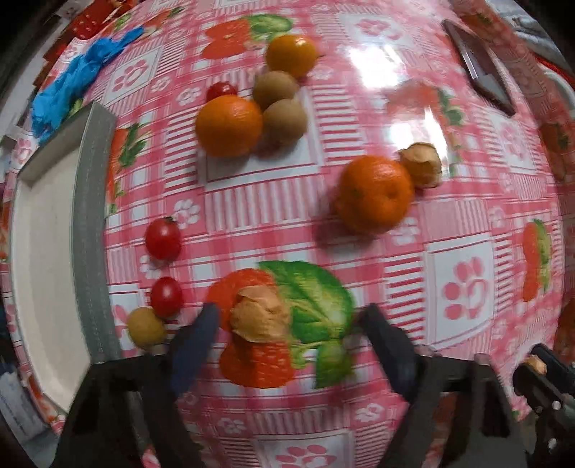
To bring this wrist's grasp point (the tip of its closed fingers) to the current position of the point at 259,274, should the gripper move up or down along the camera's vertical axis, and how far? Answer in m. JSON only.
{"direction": "up", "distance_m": 0.019}

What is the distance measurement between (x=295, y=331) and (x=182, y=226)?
90mm

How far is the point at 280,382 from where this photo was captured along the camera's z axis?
0.119 meters

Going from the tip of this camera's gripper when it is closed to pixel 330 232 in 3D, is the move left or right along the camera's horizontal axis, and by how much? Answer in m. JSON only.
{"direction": "right", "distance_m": 0.023}

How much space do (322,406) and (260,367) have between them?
0.051 m

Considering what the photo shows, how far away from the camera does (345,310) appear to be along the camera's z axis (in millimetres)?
119

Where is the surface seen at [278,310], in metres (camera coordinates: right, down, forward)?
(-0.006, 0.032, 0.108)

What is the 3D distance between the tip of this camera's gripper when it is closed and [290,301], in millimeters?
12

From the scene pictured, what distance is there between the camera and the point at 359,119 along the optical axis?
4.80 inches

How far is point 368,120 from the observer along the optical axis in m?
0.122

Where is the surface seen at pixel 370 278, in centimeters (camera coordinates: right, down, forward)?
(4.6, 1.8, 11.9)

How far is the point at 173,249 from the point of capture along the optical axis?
0.362ft

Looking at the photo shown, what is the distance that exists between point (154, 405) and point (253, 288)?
7.5cm

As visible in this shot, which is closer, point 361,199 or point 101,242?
point 361,199

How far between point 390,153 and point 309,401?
166 millimetres

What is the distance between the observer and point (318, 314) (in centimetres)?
11.9

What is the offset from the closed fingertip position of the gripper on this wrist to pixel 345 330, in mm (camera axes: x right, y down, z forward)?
(32, 14, -12)

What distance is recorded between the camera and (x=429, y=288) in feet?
0.387

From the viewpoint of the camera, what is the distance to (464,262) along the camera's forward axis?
0.117 metres

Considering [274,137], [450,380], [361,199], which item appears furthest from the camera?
[274,137]

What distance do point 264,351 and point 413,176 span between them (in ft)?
0.433

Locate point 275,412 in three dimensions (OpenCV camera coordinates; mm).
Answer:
(-10, 111, 118)

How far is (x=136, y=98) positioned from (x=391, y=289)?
24.8cm

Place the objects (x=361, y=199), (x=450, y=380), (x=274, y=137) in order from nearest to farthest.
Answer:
(x=450, y=380)
(x=361, y=199)
(x=274, y=137)

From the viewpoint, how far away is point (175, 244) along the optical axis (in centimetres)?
11.1

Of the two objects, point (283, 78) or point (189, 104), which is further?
point (189, 104)
